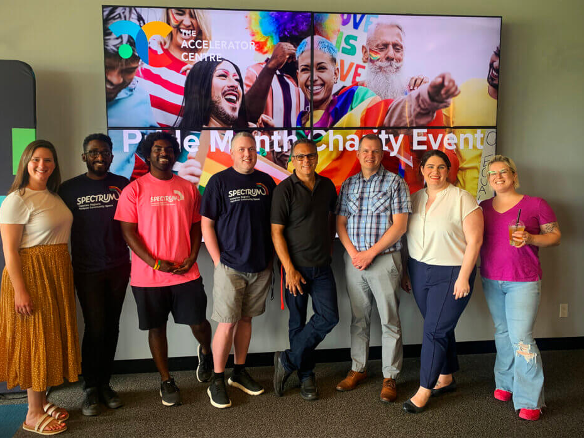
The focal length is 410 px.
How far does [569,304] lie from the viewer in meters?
3.64

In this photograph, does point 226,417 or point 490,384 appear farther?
point 490,384

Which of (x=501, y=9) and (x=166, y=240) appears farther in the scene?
(x=501, y=9)

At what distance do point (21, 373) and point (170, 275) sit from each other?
0.95 metres

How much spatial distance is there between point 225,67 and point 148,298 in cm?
171

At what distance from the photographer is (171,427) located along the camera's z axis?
244cm

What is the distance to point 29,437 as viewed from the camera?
2336mm

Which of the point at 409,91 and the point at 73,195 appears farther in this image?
the point at 409,91

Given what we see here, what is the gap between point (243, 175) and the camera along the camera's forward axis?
2609mm

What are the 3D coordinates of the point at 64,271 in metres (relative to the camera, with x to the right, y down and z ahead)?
(-1.32, 0.31, 2.36)

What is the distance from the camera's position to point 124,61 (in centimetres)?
286

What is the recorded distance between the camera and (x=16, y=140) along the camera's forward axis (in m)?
2.70

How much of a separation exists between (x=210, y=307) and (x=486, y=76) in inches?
111

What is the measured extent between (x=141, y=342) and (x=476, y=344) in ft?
9.12

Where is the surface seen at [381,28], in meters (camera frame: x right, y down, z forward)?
(0.67, -1.43, 3.11)

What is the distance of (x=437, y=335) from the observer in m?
2.54

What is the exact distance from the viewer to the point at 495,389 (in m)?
2.88

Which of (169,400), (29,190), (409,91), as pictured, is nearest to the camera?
(29,190)

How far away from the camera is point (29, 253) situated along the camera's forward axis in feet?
7.37

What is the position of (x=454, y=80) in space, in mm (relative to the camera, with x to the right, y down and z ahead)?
(1253, -1066, 3213)

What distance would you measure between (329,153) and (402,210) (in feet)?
2.58

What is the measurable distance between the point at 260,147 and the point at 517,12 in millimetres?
2360

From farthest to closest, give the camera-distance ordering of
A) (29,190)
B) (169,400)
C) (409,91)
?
1. (409,91)
2. (169,400)
3. (29,190)
